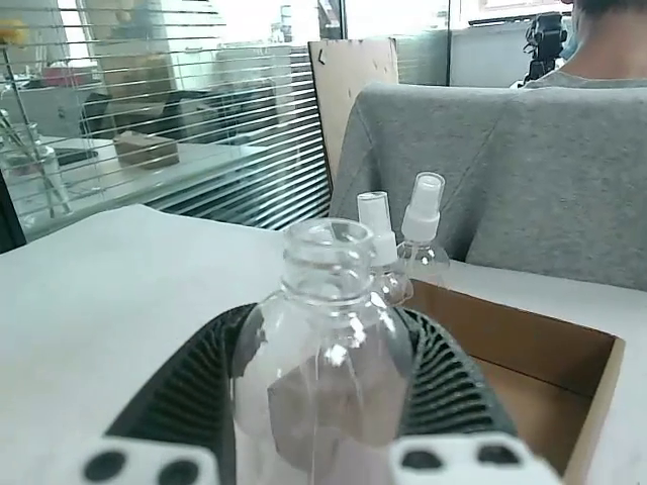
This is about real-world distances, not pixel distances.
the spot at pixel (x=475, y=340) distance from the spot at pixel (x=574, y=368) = 67 millimetres
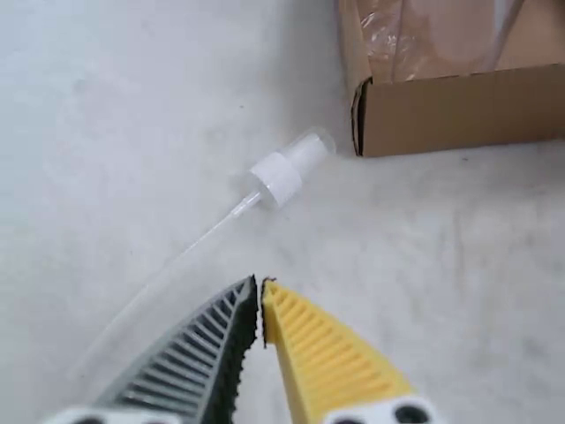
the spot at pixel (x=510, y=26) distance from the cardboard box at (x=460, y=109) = 97 millimetres
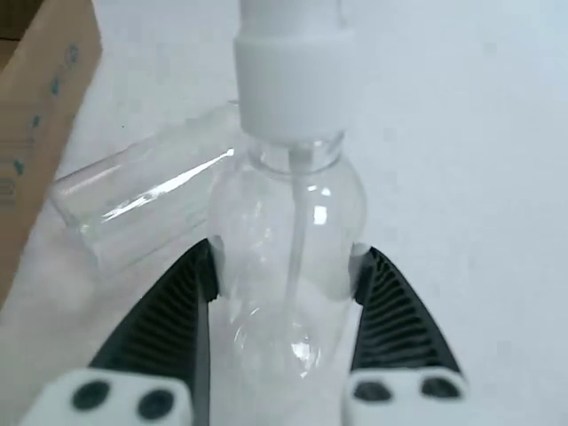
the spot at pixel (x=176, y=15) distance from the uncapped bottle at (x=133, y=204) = 160 millimetres
